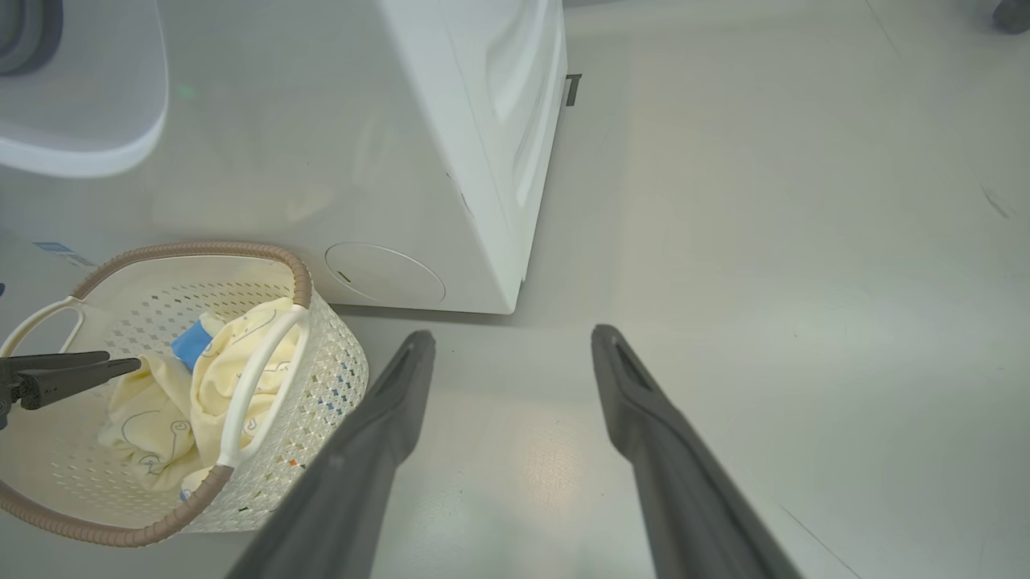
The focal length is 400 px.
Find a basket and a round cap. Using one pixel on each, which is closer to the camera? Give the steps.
Basket: pixel (322, 377), depth ≈ 30.1 cm
Round cap: pixel (385, 273), depth ≈ 33.6 cm
Comparison: 30.1 < 33.6
Closer: basket
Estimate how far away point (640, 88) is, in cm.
55.3
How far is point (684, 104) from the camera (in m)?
0.516
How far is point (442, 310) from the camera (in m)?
0.417
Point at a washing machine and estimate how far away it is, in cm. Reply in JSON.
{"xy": [475, 121], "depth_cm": 25.0}
